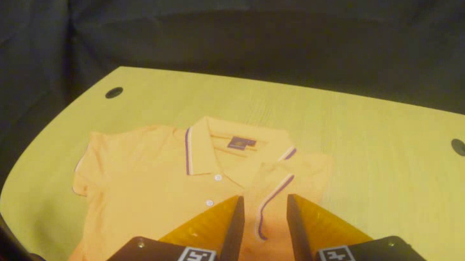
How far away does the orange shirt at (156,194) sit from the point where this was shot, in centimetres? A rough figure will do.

27

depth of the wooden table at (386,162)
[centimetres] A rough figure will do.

27

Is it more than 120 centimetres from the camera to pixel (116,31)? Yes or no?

no

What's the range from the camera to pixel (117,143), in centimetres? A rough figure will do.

36

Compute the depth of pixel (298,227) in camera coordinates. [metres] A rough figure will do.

0.10

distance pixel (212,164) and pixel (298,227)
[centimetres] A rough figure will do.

21

